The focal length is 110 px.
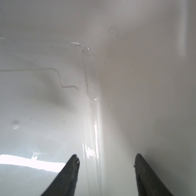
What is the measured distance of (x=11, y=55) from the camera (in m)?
0.11

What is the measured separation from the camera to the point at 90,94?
14.9 centimetres

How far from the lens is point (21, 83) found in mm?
117

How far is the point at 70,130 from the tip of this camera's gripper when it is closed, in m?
0.07

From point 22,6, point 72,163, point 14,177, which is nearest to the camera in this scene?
point 72,163

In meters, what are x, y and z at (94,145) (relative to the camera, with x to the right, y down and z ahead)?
(-0.004, 0.066, 0.163)

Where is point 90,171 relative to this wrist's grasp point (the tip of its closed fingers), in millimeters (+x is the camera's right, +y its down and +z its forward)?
(-18, 54, 75)

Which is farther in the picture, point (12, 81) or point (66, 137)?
point (66, 137)

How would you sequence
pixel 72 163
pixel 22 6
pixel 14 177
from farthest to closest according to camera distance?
1. pixel 14 177
2. pixel 22 6
3. pixel 72 163

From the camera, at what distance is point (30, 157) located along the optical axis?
0.13 m

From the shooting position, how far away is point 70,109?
0.14m

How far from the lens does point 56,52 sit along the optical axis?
12.5cm

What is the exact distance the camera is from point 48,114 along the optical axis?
133 mm

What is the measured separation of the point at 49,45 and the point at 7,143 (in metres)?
0.11

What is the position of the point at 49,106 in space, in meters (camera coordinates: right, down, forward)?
(-0.056, 0.009, 0.132)

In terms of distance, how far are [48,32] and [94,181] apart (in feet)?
0.65

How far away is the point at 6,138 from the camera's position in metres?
0.12

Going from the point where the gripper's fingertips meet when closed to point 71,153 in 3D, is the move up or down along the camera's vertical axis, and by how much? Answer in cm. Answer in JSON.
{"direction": "down", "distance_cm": 1.9}

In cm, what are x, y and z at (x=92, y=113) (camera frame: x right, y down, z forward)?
(-0.7, 2.0, 15.4)

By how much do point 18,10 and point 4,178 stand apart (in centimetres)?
15.8

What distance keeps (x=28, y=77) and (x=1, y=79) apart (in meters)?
0.02

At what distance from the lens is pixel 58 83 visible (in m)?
0.13

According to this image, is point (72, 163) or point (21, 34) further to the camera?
point (21, 34)

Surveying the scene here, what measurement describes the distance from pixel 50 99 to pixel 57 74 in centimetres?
2.7

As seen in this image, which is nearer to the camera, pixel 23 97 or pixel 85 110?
pixel 23 97

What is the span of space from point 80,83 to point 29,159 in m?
0.10
